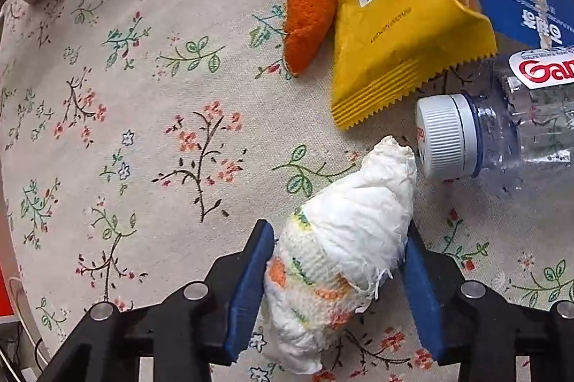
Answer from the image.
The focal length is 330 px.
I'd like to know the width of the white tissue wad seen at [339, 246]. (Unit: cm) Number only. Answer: 3.6
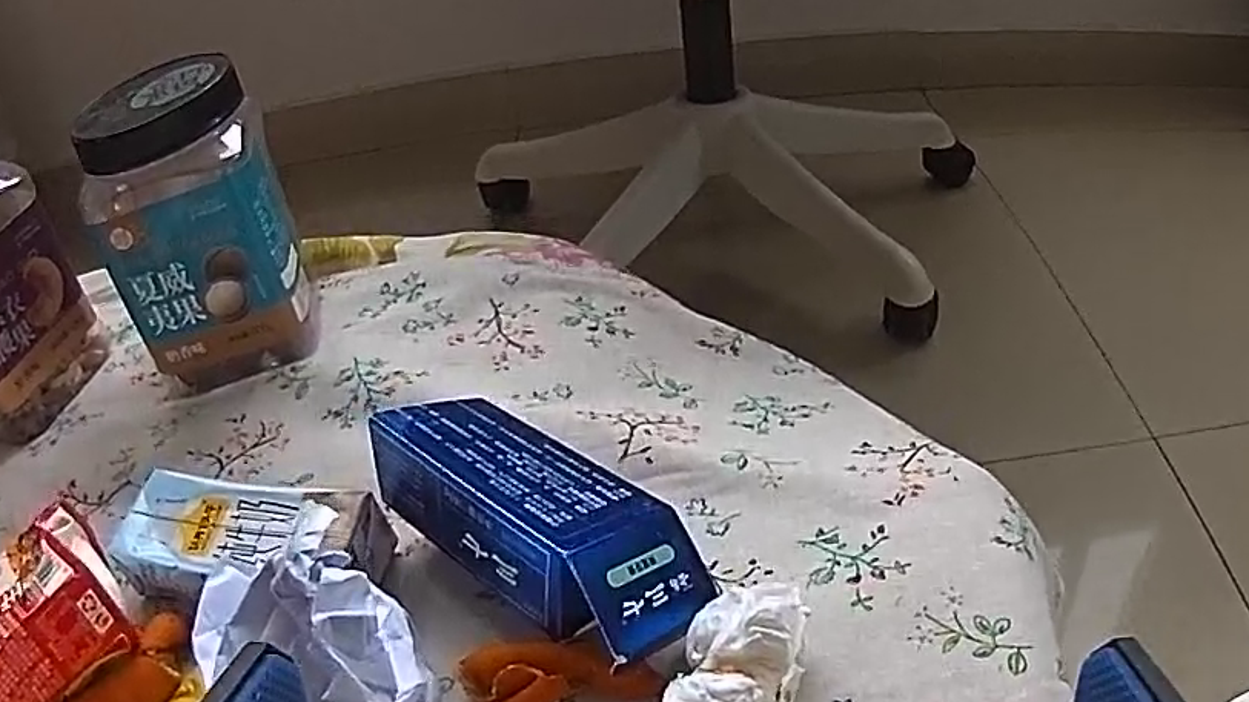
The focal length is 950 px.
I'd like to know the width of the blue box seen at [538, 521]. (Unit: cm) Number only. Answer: 6.1
